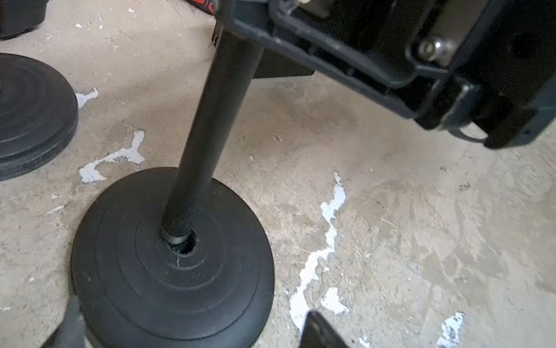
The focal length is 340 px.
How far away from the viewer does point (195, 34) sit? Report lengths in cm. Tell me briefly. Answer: The camera is 36.9 cm from point (195, 34).
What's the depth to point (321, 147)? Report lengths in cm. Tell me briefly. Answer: It's roughly 31.9 cm from the lens.
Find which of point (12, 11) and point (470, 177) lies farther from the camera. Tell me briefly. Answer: Point (470, 177) lies farther out.
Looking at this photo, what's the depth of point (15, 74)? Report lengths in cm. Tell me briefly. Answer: That's 20.4 cm.
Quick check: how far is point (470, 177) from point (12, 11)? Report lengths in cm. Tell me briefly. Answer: Somewhere around 43.3 cm.
